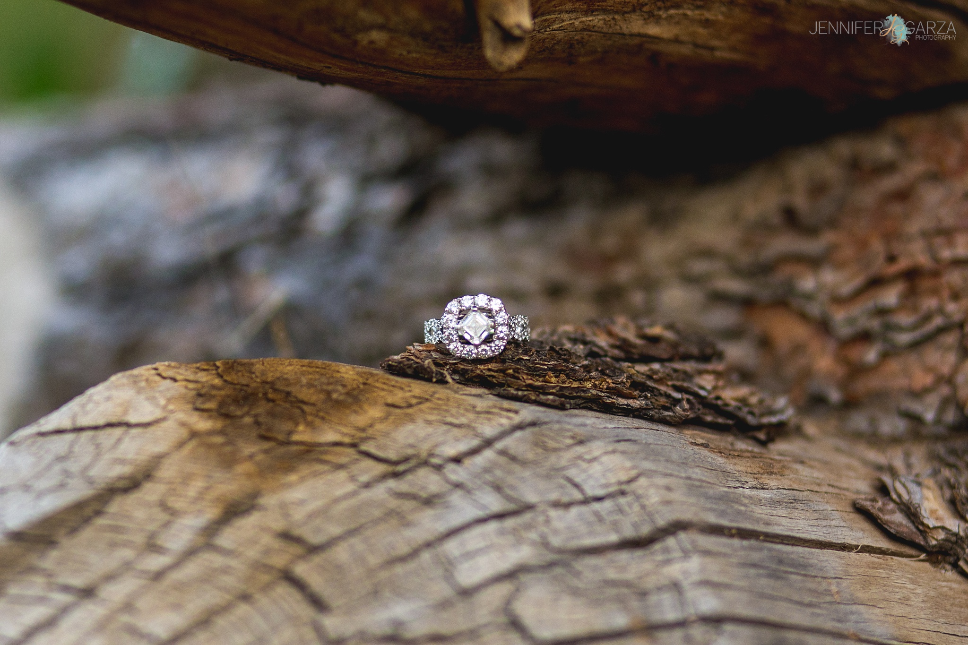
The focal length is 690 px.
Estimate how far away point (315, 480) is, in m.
0.095
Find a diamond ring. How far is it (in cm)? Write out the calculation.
Location: (476, 327)
Opposite edges: (424, 328), (529, 327)
Size in pixels = sqrt((529 - 424)^2 + (328 - 327)^2) = 105 px
Real size: about 1.9 cm
Depth = focal length * real size / size in pixels = 690 * 1.9 / 105 = 12.5 cm
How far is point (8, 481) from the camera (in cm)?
9.8
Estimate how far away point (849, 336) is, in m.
0.171
